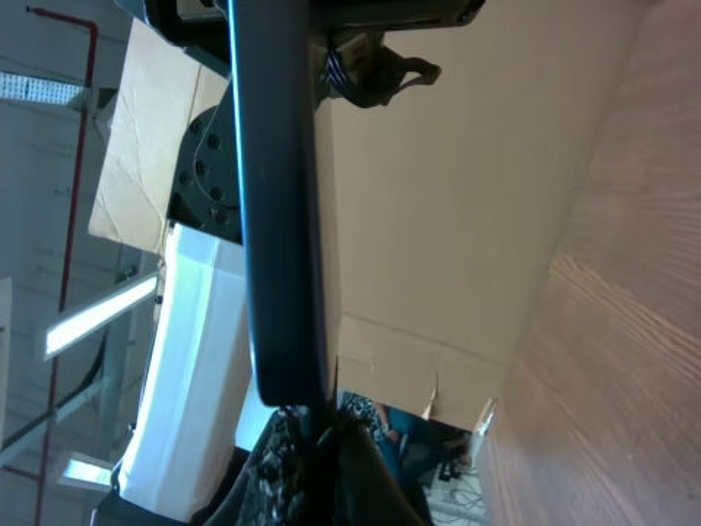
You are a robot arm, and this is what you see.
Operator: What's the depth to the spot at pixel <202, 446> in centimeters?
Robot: 26.8 cm
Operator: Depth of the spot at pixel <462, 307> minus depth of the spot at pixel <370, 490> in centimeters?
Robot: 79.8 cm
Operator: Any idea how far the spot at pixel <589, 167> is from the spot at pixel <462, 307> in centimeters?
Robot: 30.7 cm
